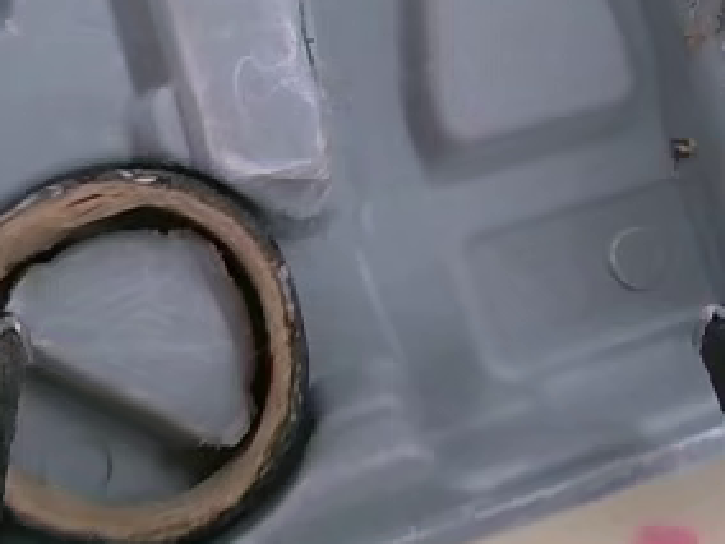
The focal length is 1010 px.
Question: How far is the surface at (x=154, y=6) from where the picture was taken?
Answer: 11.3 cm

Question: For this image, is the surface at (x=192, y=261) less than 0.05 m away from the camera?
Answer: No

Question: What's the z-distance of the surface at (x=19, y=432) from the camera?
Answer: 11.1 cm

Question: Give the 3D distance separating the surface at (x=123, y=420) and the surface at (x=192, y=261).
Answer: 2.0 cm

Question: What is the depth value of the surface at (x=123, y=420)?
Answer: 11.4 cm

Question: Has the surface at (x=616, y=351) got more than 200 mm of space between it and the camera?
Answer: No

